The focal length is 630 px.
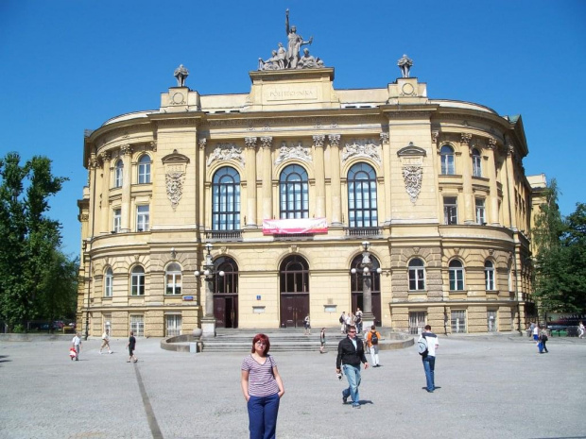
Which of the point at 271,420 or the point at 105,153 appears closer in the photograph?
the point at 271,420

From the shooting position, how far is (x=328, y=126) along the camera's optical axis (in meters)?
47.2

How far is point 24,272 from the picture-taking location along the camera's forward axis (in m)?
52.3

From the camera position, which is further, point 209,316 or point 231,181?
point 231,181

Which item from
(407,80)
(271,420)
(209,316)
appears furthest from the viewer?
(407,80)

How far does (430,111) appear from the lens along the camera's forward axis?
151ft

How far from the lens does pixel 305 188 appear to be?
47406mm

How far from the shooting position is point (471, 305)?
1769 inches

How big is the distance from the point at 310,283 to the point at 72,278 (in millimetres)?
38314

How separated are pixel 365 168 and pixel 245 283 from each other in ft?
40.6

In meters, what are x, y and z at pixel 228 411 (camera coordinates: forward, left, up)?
(14.34, 1.47, -4.35)

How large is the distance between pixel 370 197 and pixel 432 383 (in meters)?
30.6

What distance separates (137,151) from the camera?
162 feet

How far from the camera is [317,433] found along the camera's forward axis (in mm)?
11766

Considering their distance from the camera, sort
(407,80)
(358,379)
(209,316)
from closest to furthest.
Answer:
(358,379)
(209,316)
(407,80)

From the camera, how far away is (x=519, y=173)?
59.2 metres

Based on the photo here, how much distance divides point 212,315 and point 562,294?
26.1 meters

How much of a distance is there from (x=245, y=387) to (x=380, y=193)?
38.5 m

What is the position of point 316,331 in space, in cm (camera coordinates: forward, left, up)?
(4266, -156, -759)

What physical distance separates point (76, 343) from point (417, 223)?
24.7m

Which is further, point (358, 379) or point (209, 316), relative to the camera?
point (209, 316)

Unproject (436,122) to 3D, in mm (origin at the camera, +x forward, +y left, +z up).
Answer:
(46938, -10634, 7229)

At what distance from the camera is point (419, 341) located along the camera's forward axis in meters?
17.1
